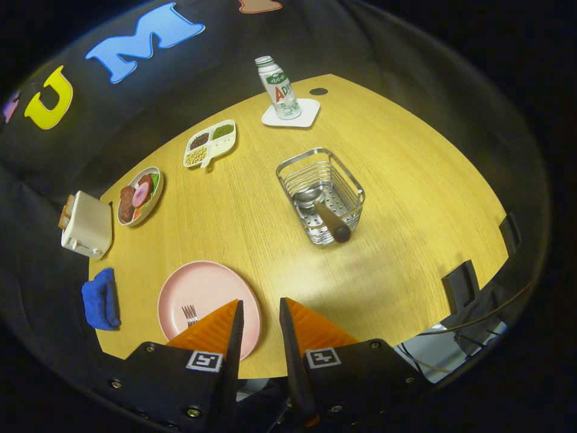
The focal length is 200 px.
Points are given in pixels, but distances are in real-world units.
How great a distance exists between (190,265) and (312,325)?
0.256 meters

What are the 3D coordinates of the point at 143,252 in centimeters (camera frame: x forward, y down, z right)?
(36.2, 9.4, -33.6)

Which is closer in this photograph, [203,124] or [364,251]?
[364,251]

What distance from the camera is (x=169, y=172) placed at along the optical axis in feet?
1.554

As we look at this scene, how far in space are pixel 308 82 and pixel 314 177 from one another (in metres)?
0.492

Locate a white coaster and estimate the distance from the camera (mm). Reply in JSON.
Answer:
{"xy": [305, 116], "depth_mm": 416}

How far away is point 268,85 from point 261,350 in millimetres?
554

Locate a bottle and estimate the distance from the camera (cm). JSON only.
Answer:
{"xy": [279, 88], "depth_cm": 33.6}

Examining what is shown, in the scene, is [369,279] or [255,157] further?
[255,157]

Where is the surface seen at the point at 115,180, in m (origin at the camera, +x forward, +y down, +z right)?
(0.565, -0.184, -0.702)

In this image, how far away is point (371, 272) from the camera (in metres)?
0.244

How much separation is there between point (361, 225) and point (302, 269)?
11.2 cm

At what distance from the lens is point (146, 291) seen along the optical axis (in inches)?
12.22

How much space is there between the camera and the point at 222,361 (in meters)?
0.058

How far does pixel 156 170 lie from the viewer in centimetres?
45.0

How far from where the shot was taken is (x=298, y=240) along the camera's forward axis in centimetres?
29.1

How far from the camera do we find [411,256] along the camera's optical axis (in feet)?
0.779

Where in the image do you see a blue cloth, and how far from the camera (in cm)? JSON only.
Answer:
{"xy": [101, 299], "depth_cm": 26.7}

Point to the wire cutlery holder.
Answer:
[346,181]

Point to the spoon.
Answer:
(323, 210)

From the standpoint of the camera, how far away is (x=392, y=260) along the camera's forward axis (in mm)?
243

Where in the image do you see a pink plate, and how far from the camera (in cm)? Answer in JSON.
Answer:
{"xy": [199, 288], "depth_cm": 28.0}
